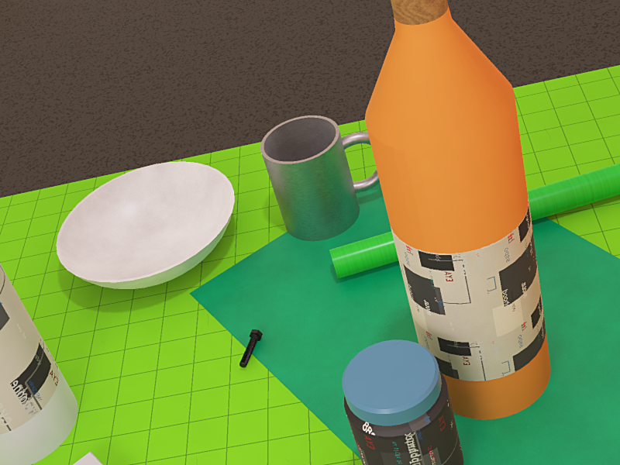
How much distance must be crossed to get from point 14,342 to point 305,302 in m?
0.237

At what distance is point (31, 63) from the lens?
2800 mm

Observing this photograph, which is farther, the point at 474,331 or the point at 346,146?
the point at 346,146

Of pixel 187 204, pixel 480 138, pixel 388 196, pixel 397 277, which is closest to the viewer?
pixel 480 138

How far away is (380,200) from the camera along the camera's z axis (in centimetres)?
93.8

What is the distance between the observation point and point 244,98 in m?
2.399

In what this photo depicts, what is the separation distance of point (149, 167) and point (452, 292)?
0.433m

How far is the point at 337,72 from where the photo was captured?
2391mm

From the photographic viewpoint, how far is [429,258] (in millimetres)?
636

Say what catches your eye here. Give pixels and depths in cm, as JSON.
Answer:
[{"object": "bowl", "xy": [146, 225], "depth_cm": 98.7}, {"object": "mug", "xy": [316, 180], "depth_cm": 87.5}]

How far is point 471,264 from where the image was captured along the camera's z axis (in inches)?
24.88

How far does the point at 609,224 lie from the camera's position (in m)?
0.846

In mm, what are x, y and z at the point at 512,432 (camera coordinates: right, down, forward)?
(138, 136, 709)

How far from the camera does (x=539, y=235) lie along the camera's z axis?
0.853 m

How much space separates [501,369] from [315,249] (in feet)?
0.850

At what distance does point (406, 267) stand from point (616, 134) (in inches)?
14.19

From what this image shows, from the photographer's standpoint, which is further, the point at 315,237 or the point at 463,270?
the point at 315,237

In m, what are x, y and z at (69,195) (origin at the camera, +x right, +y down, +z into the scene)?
(-0.246, -0.038, 1.067)
